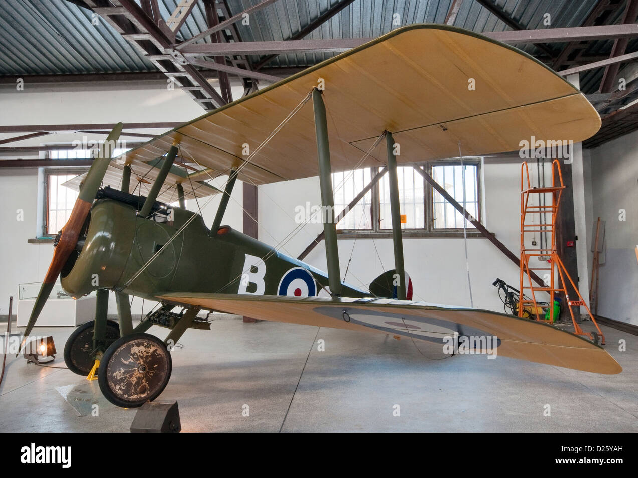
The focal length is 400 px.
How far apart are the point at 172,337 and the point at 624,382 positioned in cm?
418

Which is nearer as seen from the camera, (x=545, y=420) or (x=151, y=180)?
(x=545, y=420)

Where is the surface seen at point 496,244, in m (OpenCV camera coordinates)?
(3.45, 0.11, 7.67)

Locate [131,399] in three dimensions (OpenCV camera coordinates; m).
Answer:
(-1.40, 1.20, 2.97)

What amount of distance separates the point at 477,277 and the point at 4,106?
10589 mm

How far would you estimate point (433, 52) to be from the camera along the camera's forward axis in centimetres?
206

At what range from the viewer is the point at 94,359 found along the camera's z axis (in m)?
3.77

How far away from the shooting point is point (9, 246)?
8.36 metres

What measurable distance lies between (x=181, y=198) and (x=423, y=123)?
2.78 meters

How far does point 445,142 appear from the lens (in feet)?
12.3

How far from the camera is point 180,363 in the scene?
4.52 m

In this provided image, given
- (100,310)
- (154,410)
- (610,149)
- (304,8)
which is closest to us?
(154,410)

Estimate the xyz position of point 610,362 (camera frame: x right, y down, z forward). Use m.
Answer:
(1.57, 0.67, 2.12)

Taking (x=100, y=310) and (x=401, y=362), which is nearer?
(x=100, y=310)

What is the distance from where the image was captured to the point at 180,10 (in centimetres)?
458

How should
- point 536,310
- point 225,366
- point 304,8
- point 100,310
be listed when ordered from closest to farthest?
point 100,310, point 225,366, point 536,310, point 304,8

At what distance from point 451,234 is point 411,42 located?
641cm

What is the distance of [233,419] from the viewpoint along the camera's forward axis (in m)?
2.82

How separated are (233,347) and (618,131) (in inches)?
322

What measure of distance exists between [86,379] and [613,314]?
8.69 meters

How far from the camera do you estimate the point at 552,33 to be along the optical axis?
429 centimetres

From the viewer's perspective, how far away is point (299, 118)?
10.3 ft

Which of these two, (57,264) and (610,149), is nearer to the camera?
(57,264)
